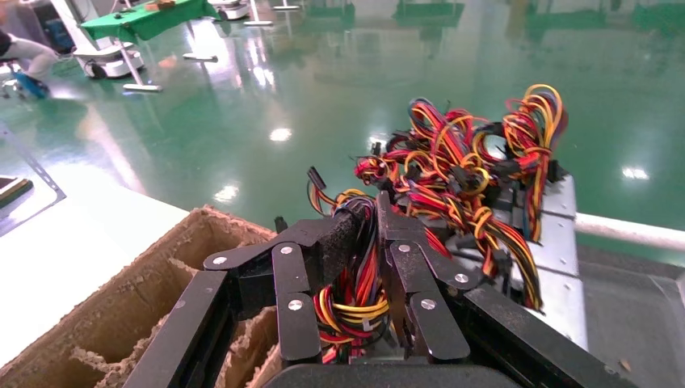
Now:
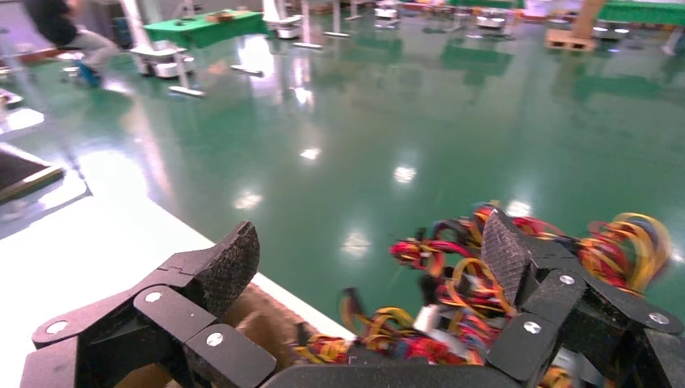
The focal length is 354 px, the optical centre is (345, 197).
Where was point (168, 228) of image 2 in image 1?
[149, 217]
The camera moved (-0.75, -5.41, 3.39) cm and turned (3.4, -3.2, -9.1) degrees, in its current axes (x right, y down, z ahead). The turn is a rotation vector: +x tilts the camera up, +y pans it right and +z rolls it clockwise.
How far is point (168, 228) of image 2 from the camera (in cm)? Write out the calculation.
Same point in image 1: (149, 217)
Lens distortion: small
With the camera's turn undone = (149, 217) rotated by (-3.4, 3.2, 9.1) degrees = (171, 208)
Disparity in y = 208 - 228 = -20 px
Pixels from centre = 208 - 197 = 11 px
Depth = (focal length × move down - pixels from centre × move ahead) / disparity = (354 × (-5.41) - 11 × 3.39) / (-20) = (-1915.14 - 37.29) / (-20) = -1952.43 / (-20) = 97.6 cm
